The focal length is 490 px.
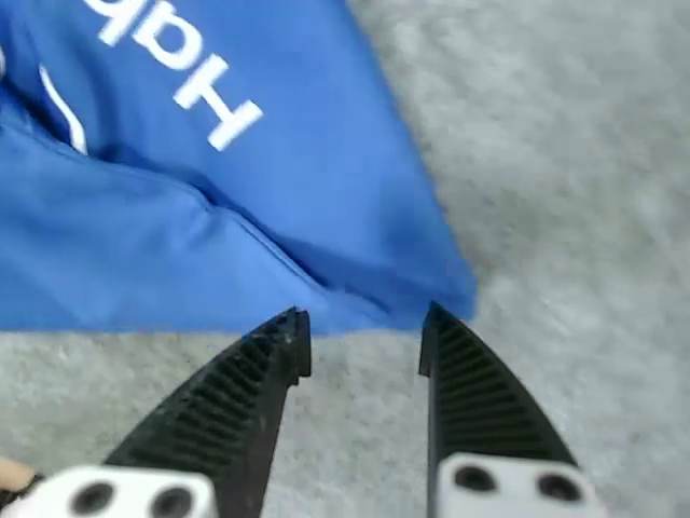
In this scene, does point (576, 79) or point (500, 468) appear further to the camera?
point (576, 79)

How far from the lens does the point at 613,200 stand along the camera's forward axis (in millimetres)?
147

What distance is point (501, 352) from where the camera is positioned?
179 mm

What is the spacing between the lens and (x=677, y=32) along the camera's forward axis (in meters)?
0.124

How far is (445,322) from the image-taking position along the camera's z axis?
12.4 centimetres

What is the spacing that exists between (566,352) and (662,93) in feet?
0.300

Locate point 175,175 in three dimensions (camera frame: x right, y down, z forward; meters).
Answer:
(-0.048, -0.023, 0.144)

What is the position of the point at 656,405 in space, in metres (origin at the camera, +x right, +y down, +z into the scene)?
(0.122, 0.059, 0.189)

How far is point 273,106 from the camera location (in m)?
0.133

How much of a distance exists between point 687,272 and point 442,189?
86mm

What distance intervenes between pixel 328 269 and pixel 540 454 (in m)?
0.089

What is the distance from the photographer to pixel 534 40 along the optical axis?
0.127 meters

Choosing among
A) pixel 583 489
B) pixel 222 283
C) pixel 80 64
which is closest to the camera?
pixel 583 489

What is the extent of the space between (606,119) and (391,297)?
0.261ft

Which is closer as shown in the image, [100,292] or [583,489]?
[583,489]

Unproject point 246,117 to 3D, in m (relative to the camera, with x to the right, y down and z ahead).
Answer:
(-0.025, -0.037, 0.134)

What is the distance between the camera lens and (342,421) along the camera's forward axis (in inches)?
7.92

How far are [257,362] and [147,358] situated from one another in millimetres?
90

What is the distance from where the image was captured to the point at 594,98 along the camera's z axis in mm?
133

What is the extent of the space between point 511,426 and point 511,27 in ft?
0.322

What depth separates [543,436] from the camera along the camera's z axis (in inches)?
3.32

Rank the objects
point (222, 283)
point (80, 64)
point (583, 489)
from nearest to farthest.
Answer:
point (583, 489) → point (80, 64) → point (222, 283)
